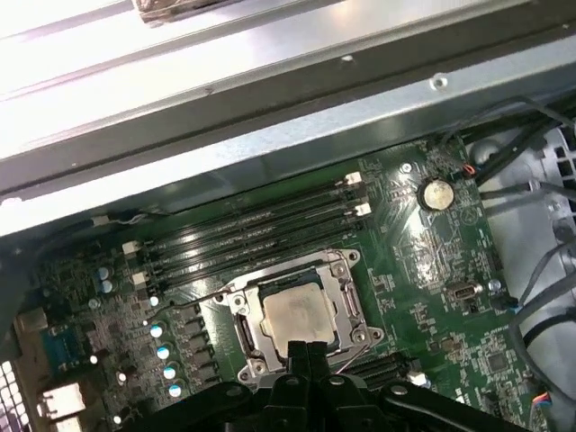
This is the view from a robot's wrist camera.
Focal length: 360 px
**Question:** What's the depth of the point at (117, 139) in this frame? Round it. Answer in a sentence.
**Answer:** Relative to the camera, the point at (117, 139) sits at a depth of 9 cm.

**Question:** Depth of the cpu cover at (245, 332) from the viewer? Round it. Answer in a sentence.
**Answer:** The depth of the cpu cover at (245, 332) is 24 cm.

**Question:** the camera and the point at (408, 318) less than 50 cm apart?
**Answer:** Yes.

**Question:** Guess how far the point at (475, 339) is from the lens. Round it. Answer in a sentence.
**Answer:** The range from the camera to the point at (475, 339) is 24 cm.

